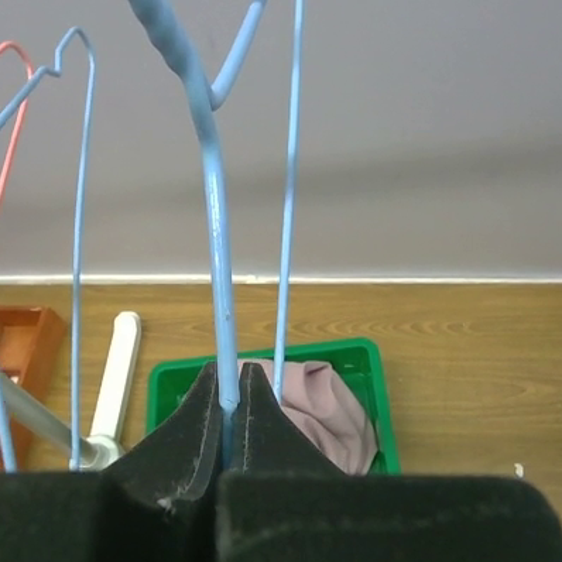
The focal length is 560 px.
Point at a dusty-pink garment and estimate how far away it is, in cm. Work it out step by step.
Pixel: (321, 405)
Edges: (285, 363), (370, 461)
Size in pixels = √((370 - 285)² + (461 - 363)²) = 130 px
Real size ≈ 13.1 cm
Depth = focal length × real size / size in pixels = 560 × 13.1 / 130 = 56.4 cm
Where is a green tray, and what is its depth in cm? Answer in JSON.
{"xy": [353, 359], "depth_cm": 59.4}
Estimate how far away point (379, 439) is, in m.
0.558
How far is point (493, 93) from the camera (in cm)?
46.4
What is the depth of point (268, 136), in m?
0.533
